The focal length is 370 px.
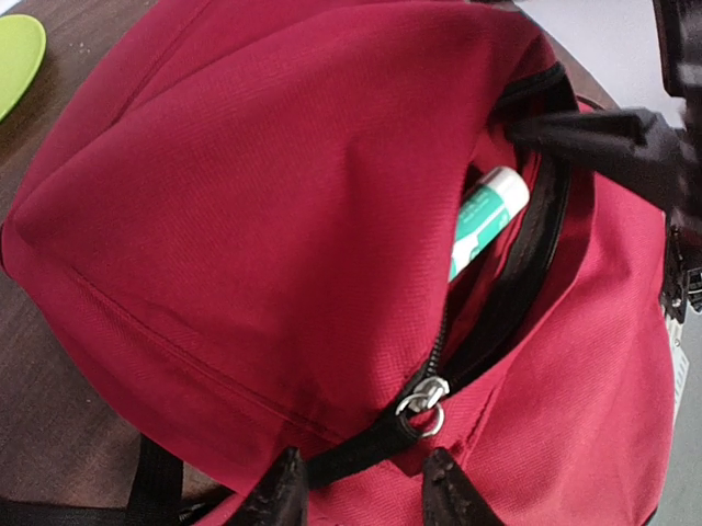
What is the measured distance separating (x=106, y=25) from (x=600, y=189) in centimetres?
38.2

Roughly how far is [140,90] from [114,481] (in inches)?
7.87

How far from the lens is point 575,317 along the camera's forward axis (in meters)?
0.139

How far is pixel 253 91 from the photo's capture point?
82 mm

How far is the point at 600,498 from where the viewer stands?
12.5cm

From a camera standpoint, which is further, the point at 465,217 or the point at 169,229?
the point at 465,217

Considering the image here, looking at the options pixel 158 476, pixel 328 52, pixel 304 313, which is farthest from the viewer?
pixel 158 476

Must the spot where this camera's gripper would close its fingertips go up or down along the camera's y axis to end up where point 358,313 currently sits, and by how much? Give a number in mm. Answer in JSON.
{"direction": "up", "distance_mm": 42}

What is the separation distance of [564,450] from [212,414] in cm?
13.3

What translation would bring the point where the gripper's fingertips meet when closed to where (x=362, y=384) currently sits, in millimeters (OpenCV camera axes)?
(-1, -23, 3)

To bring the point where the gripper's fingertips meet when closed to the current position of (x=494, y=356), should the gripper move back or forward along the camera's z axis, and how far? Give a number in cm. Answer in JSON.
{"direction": "forward", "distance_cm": 2.3}

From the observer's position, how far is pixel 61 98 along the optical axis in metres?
0.189

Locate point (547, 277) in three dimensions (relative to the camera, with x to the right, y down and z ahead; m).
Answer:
(0.070, 0.002, 0.126)

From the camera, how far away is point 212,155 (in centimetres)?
8.6

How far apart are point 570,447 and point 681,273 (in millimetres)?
386

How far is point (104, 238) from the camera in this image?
0.093 metres

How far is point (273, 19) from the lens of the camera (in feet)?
0.380

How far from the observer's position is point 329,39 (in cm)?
8.1

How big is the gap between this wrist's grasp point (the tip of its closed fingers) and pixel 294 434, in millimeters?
32

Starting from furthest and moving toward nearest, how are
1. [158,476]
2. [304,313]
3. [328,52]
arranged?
[158,476]
[304,313]
[328,52]

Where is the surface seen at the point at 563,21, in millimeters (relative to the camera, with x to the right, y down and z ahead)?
(289, -360, 386)

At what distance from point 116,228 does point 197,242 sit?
0.088 feet

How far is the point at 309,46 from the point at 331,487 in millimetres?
131

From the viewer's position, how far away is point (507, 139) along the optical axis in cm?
13.8

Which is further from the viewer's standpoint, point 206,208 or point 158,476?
point 158,476

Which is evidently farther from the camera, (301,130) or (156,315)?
(156,315)

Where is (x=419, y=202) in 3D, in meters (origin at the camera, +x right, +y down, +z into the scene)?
(0.014, -0.017, 0.085)
